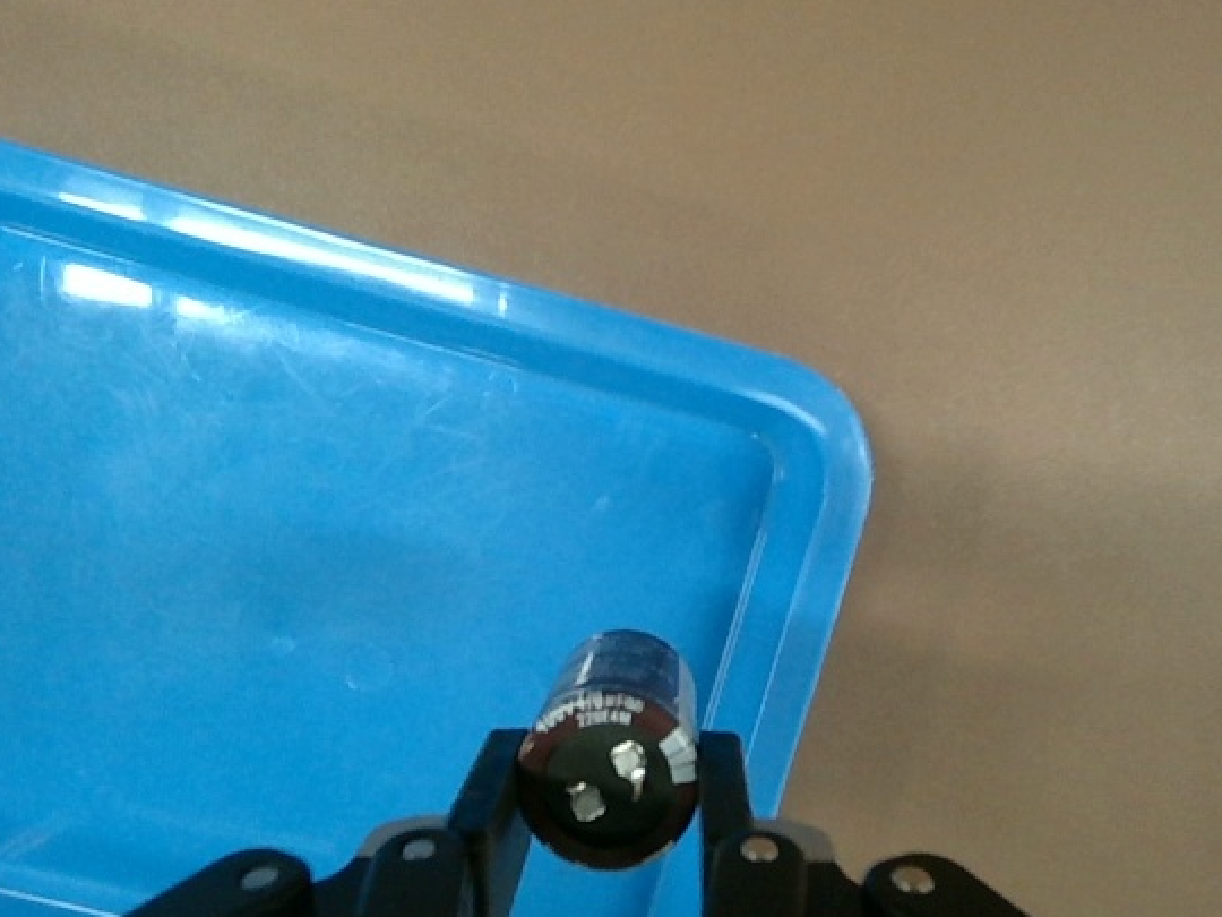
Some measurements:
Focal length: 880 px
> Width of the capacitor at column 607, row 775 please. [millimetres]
Maybe 29 millimetres.
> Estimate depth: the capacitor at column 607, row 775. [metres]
Depth: 0.142 metres.
